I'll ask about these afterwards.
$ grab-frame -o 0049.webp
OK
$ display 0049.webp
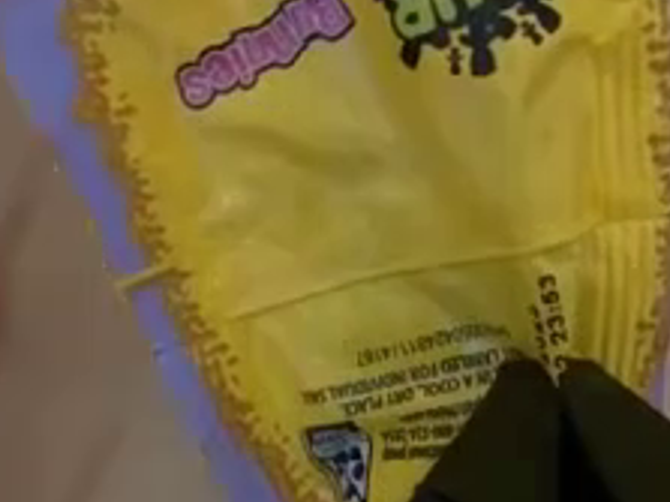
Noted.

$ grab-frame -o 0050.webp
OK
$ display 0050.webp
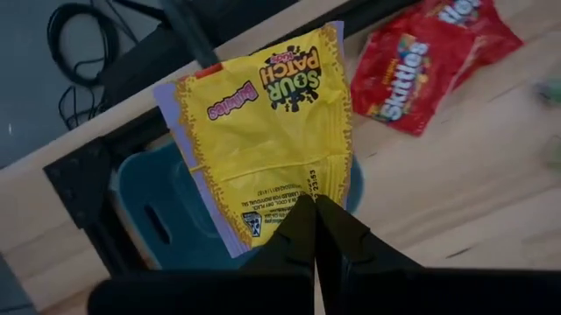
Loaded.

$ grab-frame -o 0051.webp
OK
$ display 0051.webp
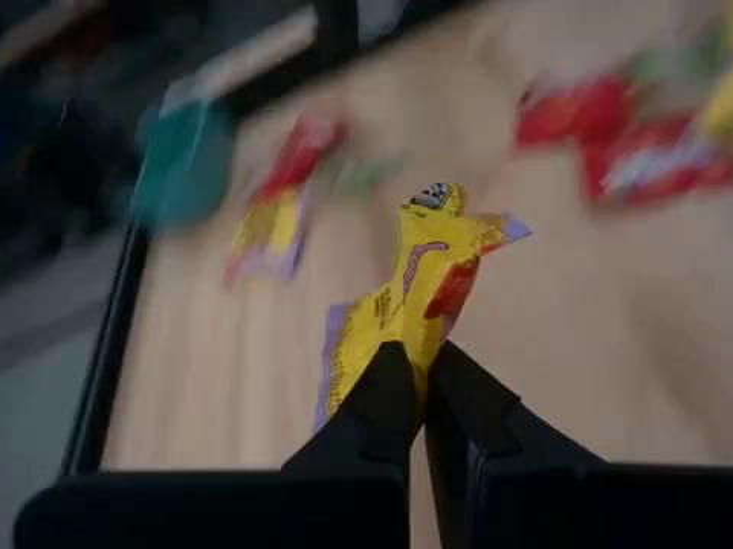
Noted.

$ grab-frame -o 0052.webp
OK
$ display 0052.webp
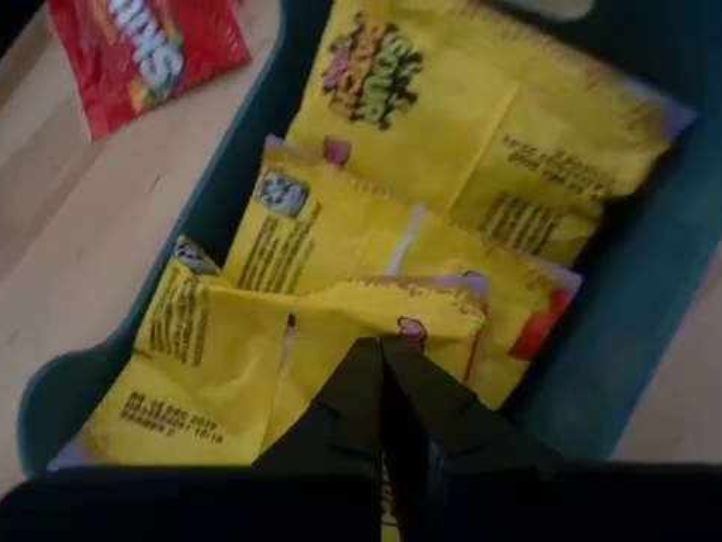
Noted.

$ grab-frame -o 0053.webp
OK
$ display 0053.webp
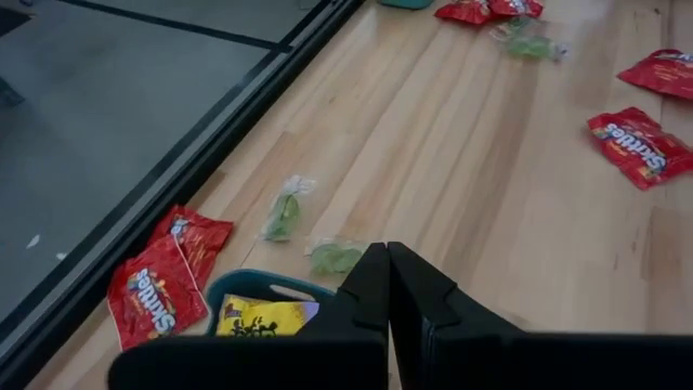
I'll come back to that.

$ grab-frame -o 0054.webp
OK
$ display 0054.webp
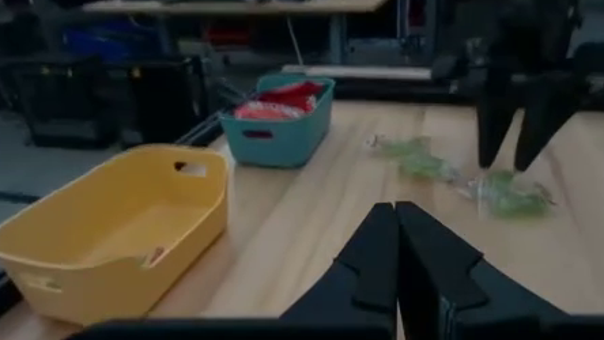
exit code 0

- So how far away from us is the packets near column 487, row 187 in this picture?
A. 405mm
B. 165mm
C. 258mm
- A. 405mm
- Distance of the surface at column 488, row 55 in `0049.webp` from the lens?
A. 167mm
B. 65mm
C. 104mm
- C. 104mm
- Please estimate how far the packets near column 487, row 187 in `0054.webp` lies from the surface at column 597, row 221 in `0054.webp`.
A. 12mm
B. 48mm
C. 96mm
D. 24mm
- C. 96mm
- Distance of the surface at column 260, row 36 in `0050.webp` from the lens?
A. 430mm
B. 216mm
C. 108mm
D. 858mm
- B. 216mm
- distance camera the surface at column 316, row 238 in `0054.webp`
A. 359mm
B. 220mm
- A. 359mm
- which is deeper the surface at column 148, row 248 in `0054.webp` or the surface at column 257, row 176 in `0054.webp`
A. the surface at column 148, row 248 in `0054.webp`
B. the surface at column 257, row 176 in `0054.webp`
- B. the surface at column 257, row 176 in `0054.webp`
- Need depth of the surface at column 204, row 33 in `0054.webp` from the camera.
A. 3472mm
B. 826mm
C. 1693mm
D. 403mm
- A. 3472mm
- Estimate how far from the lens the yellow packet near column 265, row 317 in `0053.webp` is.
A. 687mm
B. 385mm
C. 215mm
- C. 215mm
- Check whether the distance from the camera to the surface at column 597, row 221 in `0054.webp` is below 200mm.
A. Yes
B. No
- B. No
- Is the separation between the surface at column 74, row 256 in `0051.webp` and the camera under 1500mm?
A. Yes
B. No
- B. No
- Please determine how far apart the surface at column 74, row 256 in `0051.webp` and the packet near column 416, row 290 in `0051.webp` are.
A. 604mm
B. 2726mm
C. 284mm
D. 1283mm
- B. 2726mm
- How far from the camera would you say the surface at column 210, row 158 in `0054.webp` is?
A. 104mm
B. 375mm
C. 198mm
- B. 375mm
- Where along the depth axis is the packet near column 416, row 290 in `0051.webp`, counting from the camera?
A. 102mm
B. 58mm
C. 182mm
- A. 102mm
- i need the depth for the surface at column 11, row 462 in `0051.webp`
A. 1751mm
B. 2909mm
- A. 1751mm
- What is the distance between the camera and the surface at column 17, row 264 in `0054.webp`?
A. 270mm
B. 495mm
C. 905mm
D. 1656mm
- A. 270mm
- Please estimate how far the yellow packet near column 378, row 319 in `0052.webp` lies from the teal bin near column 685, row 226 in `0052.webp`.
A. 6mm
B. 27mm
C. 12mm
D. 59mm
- D. 59mm
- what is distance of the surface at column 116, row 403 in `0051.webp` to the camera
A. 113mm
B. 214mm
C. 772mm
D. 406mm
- D. 406mm
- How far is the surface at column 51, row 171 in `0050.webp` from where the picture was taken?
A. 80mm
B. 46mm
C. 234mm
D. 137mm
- C. 234mm
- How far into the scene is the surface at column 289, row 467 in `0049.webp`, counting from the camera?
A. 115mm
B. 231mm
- A. 115mm
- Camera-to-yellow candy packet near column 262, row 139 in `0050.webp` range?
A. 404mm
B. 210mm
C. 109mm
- C. 109mm
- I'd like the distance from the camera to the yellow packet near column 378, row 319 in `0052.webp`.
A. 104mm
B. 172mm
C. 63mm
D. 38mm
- A. 104mm
